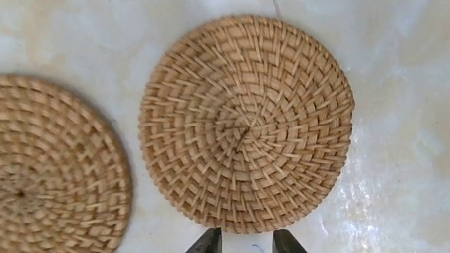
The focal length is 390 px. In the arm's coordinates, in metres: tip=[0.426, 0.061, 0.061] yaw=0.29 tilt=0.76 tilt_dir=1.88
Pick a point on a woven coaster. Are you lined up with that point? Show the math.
Woven coaster: pixel (34, 174)
Going straight down, the gripper lands at: (249, 216)
Error right in the picture: about -0.101 m
Error up in the picture: about 0.020 m
Picture right, in the arm's axes = (cos(yaw), sin(yaw)) = (cos(0.29), sin(0.29)) = (0.958, 0.286)
Picture up, in the arm's axes = (-sin(yaw), cos(yaw)) = (-0.286, 0.958)
Move = error right * picture right + error up * picture up = -0.101 * (0.958, 0.286) + 0.020 * (-0.286, 0.958) = (-0.102, -0.010) m
Target = tip + move = (0.426, 0.061) + (-0.102, -0.010) = (0.324, 0.051) m
Length of the move = sqrt((-0.102)^2 + (-0.010)^2) = 0.102 m
Lined up (within 0.02 m)? 0.102 >= 0.02, so no
